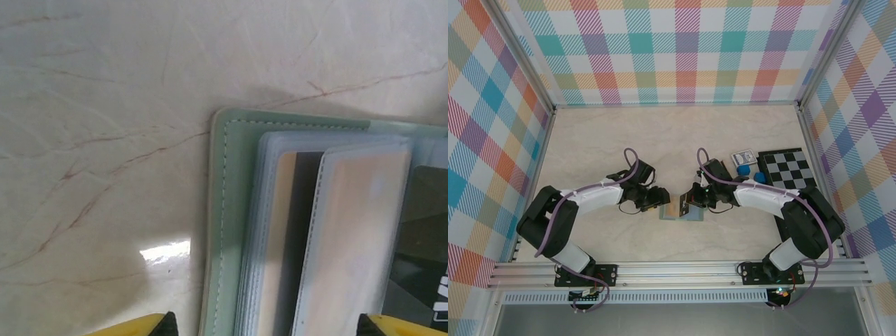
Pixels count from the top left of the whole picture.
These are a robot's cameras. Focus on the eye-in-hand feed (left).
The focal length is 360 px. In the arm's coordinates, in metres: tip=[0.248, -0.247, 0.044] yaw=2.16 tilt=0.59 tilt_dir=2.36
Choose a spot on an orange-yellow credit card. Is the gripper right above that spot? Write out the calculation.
Orange-yellow credit card: at (351, 243)
Where the gripper would land: (220, 284)
Offset right in the image ≈ 0.040 m
Offset up in the image ≈ 0.011 m
Image right, in the arm's axes = (cos(yaw), sin(yaw)) = (cos(2.16), sin(2.16)) = (-0.556, 0.831)
Image up, in the arm's axes = (-sin(yaw), cos(yaw)) = (-0.831, -0.556)
Move = offset right * image right + offset up * image up = 0.040 * (-0.556, 0.831) + 0.011 * (-0.831, -0.556) = (-0.031, 0.027) m
Goal = tip + move = (0.248, -0.247) + (-0.031, 0.027) = (0.217, -0.220) m
Length of the move = sqrt((-0.031)^2 + 0.027^2) = 0.041 m
Lined up (within 0.02 m)? 0.041 >= 0.02, so no
